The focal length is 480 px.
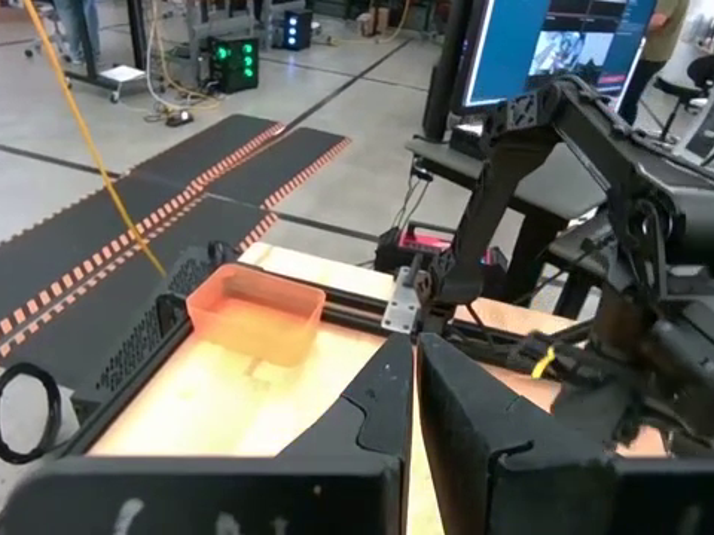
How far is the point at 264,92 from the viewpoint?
4665 mm

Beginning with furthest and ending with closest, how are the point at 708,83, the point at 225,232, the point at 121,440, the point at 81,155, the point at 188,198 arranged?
the point at 708,83, the point at 81,155, the point at 188,198, the point at 225,232, the point at 121,440

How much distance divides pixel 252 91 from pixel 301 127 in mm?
969

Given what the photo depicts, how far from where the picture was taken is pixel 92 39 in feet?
13.235

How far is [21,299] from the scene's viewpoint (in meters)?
1.958

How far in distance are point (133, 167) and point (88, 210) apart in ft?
1.981

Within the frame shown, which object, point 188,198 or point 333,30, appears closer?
point 188,198

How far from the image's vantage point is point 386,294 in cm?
88.4

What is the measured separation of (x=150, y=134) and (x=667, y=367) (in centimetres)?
378.4

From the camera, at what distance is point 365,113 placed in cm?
447.6

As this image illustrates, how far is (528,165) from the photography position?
21.91 inches

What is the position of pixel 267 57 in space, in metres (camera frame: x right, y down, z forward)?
(-1.067, -2.497, 5.741)

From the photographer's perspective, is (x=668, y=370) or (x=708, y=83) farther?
(x=708, y=83)

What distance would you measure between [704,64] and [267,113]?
3696 mm

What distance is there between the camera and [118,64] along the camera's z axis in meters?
4.420

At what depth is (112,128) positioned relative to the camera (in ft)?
11.535

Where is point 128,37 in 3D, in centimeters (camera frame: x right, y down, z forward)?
(-228.5, -230.0, 485.2)

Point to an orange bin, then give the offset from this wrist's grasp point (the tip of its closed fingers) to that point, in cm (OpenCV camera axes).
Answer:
(258,312), offset (-17.5, 5.5, 68.9)
